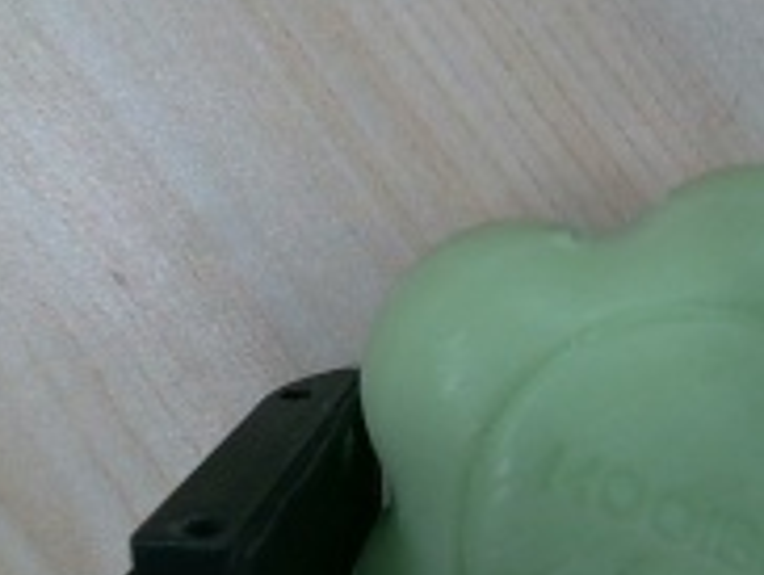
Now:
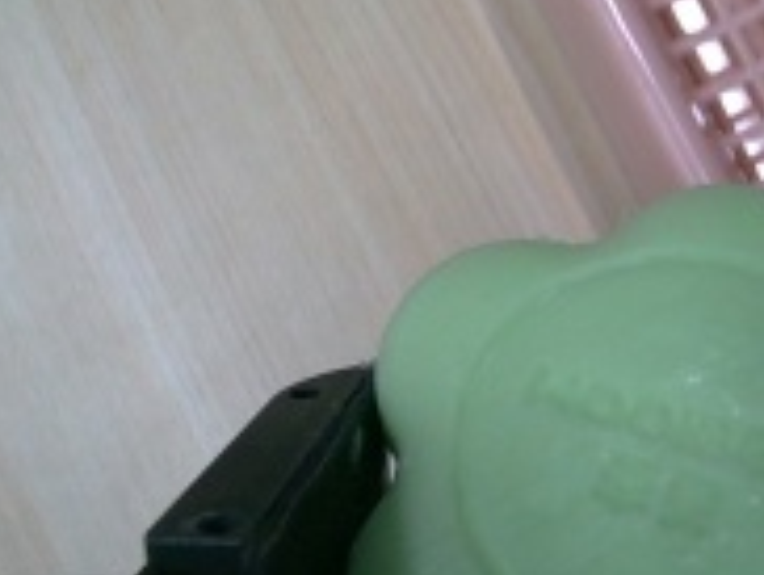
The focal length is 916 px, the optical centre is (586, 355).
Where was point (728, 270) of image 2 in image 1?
moved
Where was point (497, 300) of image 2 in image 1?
moved
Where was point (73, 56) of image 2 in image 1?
out of view
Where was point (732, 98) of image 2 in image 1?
out of view
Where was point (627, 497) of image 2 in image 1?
moved
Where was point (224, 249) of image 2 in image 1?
out of view
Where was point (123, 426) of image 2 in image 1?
out of view
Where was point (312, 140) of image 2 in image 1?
out of view
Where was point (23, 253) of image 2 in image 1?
out of view
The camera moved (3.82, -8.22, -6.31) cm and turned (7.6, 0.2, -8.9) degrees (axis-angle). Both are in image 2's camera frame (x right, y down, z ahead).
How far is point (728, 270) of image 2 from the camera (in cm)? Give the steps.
Same point in image 1: it moved, so can't triangulate
Estimated depth ≈ 7.7 cm
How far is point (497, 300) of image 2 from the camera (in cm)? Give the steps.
Same point in image 1: it moved, so can't triangulate
Estimated depth ≈ 8.0 cm
